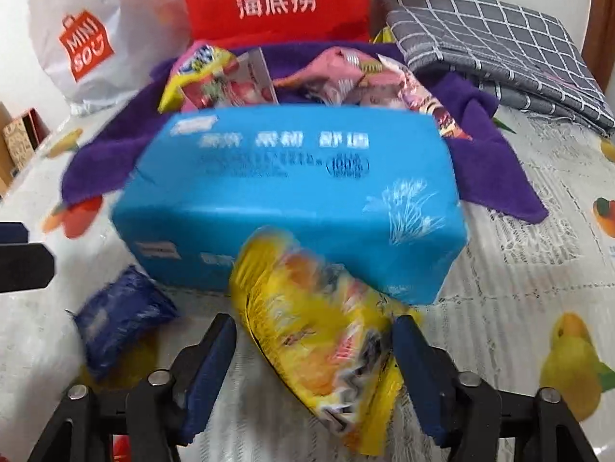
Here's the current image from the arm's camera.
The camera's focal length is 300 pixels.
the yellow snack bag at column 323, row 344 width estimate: 4.6 centimetres
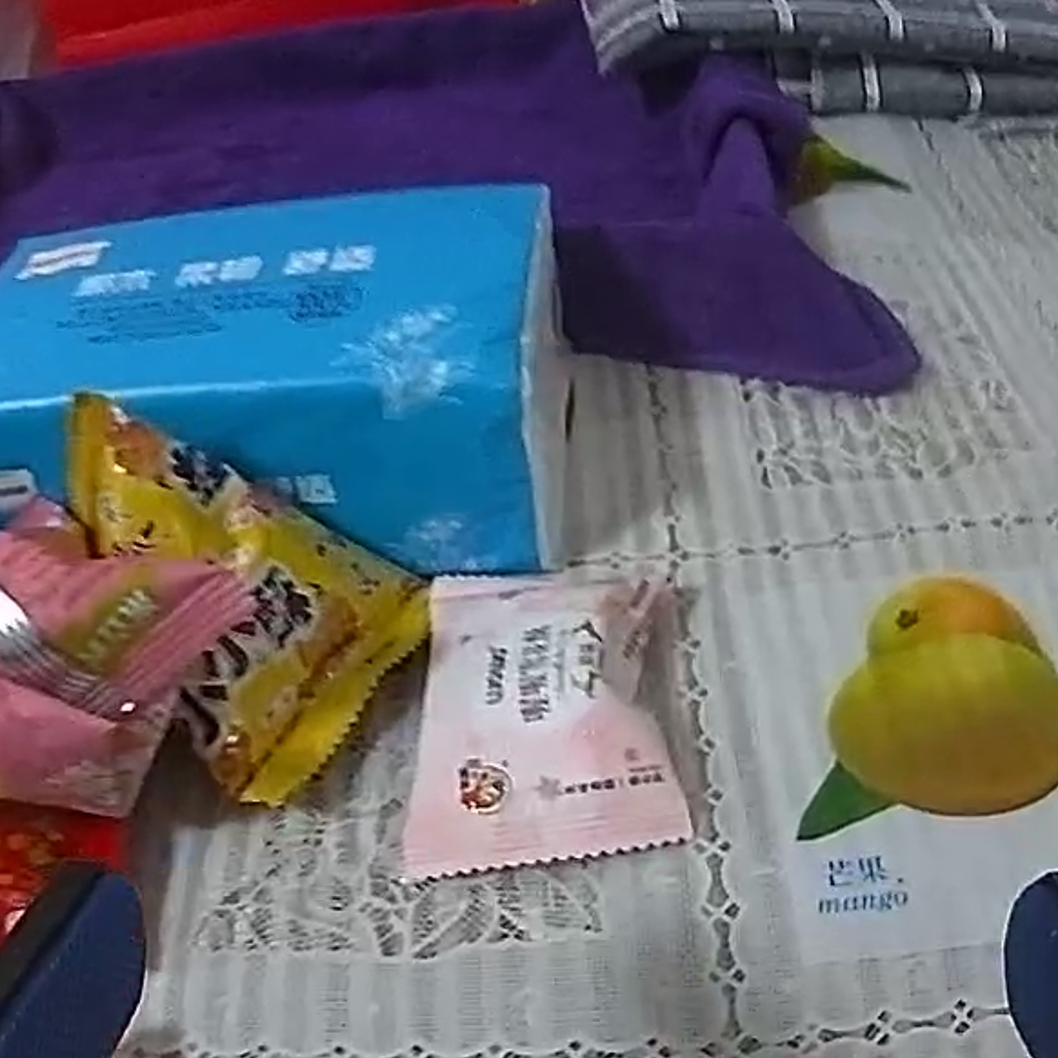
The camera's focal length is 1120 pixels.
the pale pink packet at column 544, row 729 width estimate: 4.6 centimetres
